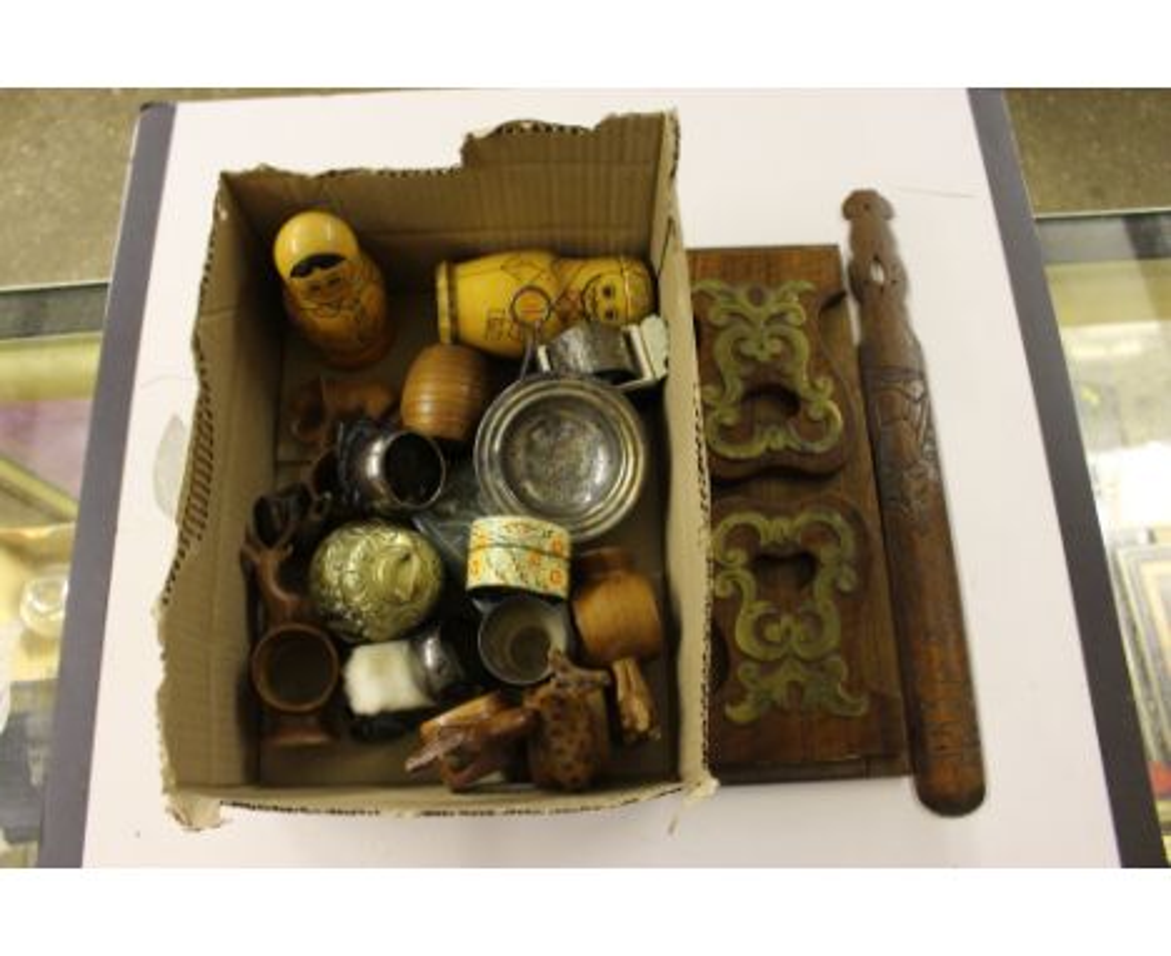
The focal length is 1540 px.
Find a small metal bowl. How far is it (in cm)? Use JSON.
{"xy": [561, 454], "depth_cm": 95.3}
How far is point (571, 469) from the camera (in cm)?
95.2
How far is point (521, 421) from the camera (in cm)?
94.6
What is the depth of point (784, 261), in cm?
102.1
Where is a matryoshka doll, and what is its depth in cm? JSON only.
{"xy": [334, 289], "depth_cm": 92.7}
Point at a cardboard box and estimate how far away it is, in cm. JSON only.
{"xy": [251, 451], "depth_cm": 94.2}
